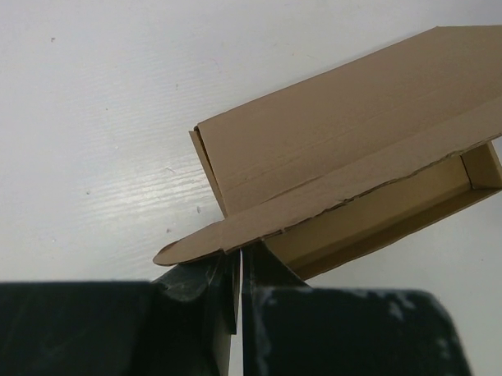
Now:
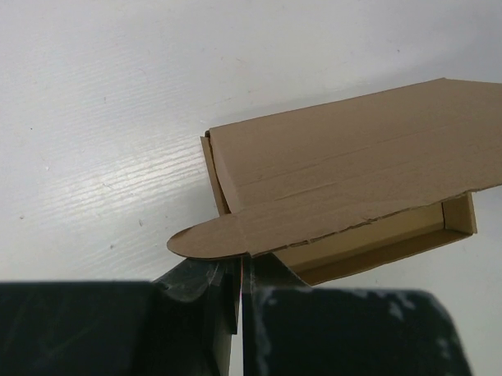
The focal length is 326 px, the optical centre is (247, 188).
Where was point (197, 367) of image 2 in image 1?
on the gripper
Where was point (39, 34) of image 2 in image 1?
[125, 23]
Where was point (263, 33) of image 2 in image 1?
[336, 31]
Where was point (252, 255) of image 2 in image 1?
on the gripper
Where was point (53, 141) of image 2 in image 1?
[125, 122]
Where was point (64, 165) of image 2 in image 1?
[132, 146]
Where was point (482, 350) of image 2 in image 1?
out of view
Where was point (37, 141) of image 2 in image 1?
[110, 121]
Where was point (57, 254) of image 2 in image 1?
[115, 232]
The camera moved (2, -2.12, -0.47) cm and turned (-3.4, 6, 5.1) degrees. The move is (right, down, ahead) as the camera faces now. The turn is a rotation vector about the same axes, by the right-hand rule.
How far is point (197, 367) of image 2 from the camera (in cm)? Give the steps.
Match in image 1: it moves with the camera, so can't triangulate
Estimated depth ≈ 6.3 cm
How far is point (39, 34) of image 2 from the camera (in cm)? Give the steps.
Match in image 1: (125, 23)
Lens distortion: small
With the camera's turn undone = (125, 23) rotated by (3.4, -6, -5.1) degrees = (63, 3)
Disparity in y = 3 − 34 = -31 px
Pixels from centre = 3 − 188 = -185 px
Depth = (focal length × move down − pixels from centre × move ahead) ÷ disparity = (326 × (-2.12) − (-185) × (-0.47)) ÷ (-31) = (-691.12 − 86.95) ÷ (-31) = -778.07 ÷ (-31) = 25.1 cm
